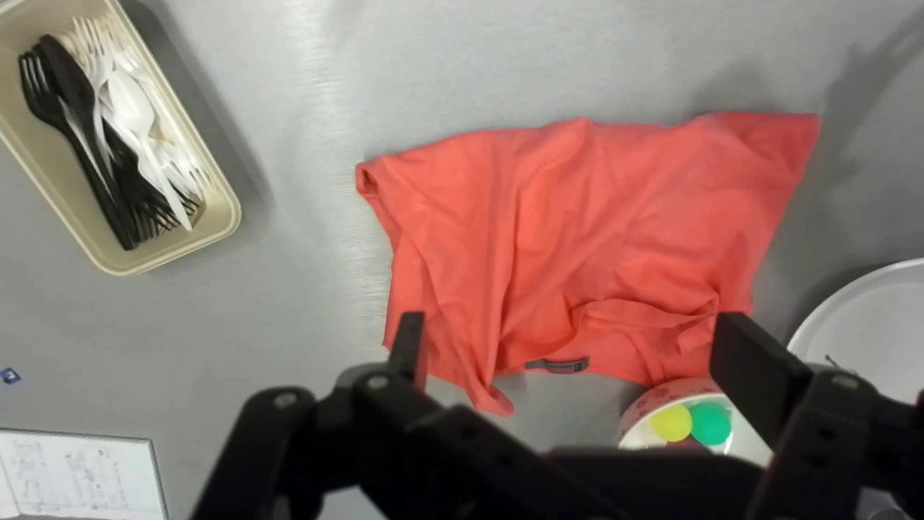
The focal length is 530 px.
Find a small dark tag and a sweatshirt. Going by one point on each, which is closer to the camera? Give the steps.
Small dark tag: pixel (556, 365), depth: about 54.1 cm
Sweatshirt: pixel (577, 217), depth: about 43.2 cm
Comparison: 43.2 < 54.1
Answer: sweatshirt
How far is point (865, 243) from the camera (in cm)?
49.7
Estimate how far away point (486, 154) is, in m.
0.450
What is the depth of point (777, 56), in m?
0.432
